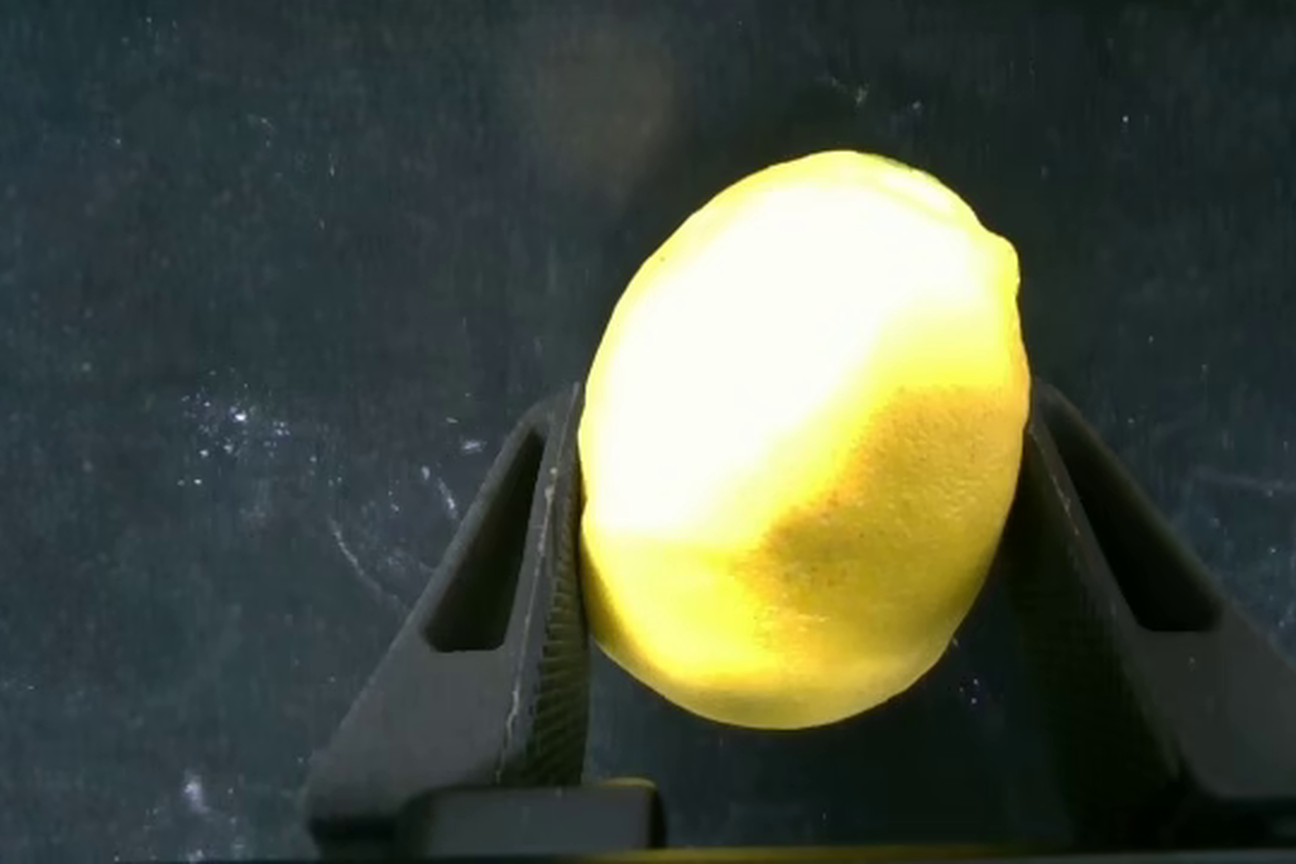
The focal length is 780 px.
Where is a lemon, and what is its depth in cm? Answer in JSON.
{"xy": [807, 392], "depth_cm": 8.2}
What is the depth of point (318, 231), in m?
0.13
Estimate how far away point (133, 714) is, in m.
0.15
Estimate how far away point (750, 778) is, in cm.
15.0
